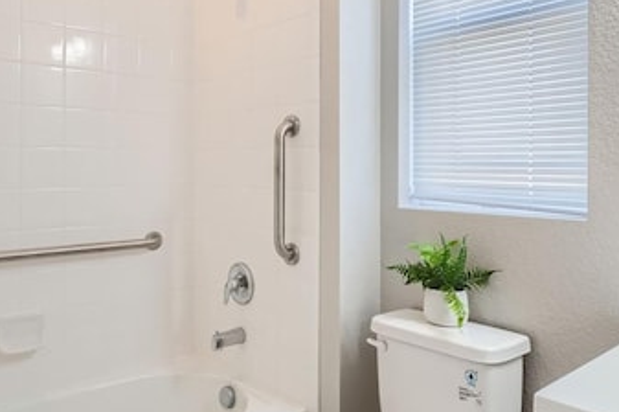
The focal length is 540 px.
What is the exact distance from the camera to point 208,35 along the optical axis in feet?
7.14

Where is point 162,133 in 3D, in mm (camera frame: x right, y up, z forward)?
(-613, 304, 2182)

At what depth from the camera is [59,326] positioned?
76.5 inches

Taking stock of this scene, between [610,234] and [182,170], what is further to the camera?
[182,170]

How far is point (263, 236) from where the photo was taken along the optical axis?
6.48ft

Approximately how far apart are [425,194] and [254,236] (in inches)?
24.8

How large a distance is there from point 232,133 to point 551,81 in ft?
3.66

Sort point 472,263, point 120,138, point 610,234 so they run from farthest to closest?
point 120,138, point 472,263, point 610,234

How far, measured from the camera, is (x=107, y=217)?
2052 mm

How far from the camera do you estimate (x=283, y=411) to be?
5.96ft

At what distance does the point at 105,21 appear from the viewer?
197 cm

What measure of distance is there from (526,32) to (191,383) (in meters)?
1.72

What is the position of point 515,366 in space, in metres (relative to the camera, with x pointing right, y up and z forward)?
(0.52, -0.41, 1.51)

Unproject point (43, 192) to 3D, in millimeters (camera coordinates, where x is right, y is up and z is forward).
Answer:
(-960, 51, 1868)

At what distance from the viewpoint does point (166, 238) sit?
7.35 feet

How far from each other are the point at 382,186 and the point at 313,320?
50 cm

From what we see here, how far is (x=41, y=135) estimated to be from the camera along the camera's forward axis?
1.84 meters

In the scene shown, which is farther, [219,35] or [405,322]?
[219,35]

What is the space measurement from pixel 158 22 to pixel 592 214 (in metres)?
1.68

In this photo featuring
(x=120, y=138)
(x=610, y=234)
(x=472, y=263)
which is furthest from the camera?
(x=120, y=138)

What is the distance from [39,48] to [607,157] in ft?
5.86

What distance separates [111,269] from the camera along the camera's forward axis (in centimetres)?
208

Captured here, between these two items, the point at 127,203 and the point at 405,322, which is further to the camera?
the point at 127,203
